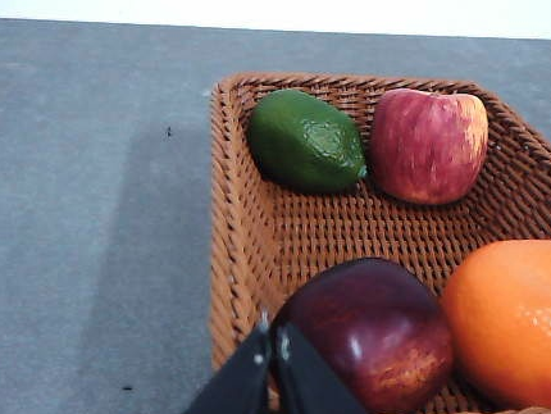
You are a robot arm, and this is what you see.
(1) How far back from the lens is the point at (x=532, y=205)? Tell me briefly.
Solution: The point at (x=532, y=205) appears at a camera distance of 32.7 centimeters.
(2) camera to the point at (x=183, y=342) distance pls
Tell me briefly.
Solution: The distance from the camera to the point at (x=183, y=342) is 28.0 centimeters.
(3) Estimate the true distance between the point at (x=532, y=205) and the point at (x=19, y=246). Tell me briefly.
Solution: Measured point to point, the point at (x=532, y=205) and the point at (x=19, y=246) are 29.0 centimeters apart.
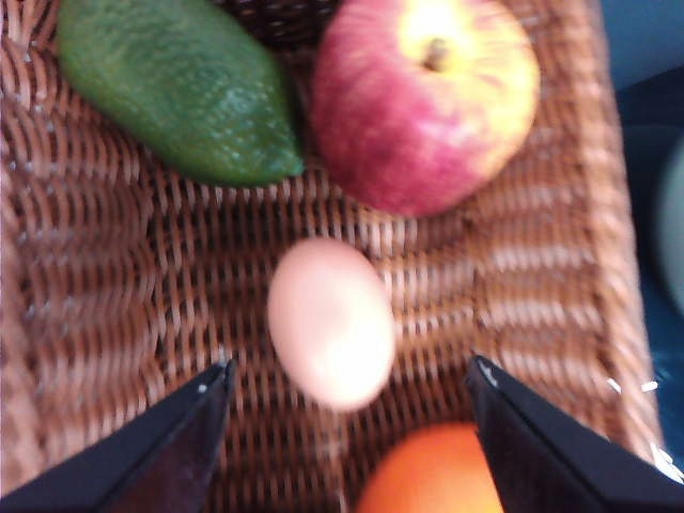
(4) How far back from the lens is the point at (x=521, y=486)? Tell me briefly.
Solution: The point at (x=521, y=486) appears at a camera distance of 9.7 centimeters.
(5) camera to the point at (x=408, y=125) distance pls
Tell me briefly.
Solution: The distance from the camera to the point at (x=408, y=125) is 13.4 centimeters.
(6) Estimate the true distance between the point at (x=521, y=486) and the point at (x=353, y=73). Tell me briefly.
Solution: Measured point to point, the point at (x=521, y=486) and the point at (x=353, y=73) are 10.9 centimeters apart.
